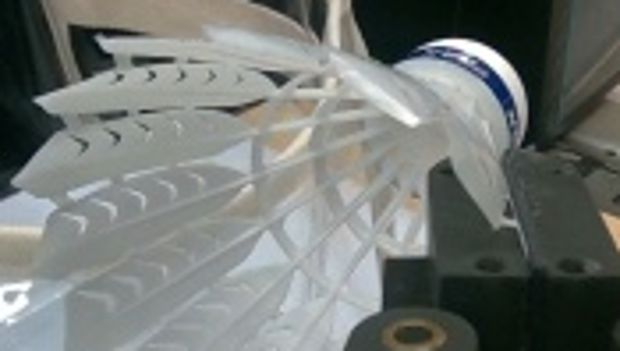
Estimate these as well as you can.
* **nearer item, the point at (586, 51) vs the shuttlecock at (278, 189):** shuttlecock at (278, 189)
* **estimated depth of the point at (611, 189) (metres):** 1.686
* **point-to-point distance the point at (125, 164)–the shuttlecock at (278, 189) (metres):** 0.029
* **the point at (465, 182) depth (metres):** 0.117
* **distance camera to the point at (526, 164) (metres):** 0.126
